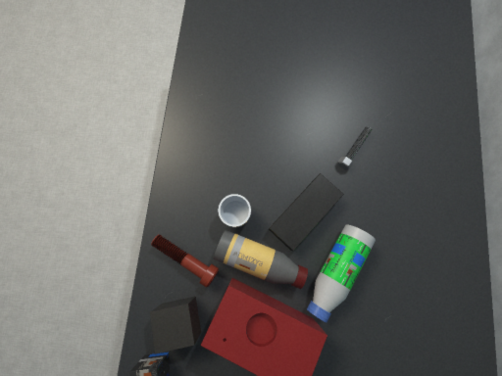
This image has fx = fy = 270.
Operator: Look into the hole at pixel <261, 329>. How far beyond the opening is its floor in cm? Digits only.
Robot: 1
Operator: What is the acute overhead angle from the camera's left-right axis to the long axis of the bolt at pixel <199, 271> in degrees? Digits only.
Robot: 32
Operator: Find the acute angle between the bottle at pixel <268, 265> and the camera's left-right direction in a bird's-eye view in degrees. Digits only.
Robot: 22
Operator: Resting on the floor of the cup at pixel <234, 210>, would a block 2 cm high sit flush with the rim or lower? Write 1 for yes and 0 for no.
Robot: 1
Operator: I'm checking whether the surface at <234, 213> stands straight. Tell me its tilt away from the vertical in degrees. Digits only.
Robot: 90
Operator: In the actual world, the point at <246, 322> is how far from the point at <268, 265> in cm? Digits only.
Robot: 7
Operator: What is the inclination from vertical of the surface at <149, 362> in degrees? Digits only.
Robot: 0
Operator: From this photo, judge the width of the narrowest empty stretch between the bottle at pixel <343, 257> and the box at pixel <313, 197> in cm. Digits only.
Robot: 3
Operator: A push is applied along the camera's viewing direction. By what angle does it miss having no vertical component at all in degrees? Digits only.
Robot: 79
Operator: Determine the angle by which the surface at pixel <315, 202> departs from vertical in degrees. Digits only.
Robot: 90
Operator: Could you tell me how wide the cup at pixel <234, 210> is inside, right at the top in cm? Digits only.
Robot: 4
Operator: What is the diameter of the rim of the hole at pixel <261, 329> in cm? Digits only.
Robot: 4
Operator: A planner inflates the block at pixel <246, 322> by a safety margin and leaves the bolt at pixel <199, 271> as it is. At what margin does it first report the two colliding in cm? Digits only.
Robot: 2
